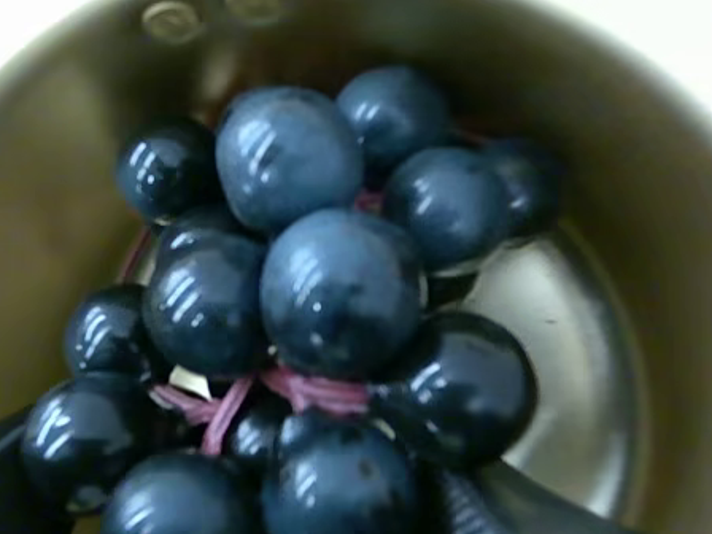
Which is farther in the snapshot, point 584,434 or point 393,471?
point 584,434

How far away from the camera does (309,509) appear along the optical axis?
0.276ft

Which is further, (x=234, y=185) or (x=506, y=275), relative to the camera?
(x=506, y=275)

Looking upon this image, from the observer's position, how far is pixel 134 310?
10.8cm

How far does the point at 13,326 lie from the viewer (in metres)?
0.134

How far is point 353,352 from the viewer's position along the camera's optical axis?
8.4 centimetres

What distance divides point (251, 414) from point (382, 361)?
2.9cm

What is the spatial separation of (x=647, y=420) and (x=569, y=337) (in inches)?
0.86

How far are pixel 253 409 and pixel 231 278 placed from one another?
0.084 feet

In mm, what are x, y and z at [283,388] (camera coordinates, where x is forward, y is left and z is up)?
(98, 12, -19)

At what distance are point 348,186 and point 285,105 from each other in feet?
0.051

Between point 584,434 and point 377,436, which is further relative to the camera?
point 584,434

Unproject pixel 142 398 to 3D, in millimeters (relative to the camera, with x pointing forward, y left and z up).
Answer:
(100, 35, -22)

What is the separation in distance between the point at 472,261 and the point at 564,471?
0.208 ft

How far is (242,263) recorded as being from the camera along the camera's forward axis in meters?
0.094

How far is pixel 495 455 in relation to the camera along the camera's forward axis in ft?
0.298

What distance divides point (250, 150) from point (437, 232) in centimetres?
3.1

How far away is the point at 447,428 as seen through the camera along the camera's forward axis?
0.087 meters

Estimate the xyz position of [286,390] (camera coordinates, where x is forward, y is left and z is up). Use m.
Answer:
(0.098, 0.011, -0.020)

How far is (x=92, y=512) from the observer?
9.6 cm

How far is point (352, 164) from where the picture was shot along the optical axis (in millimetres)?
95
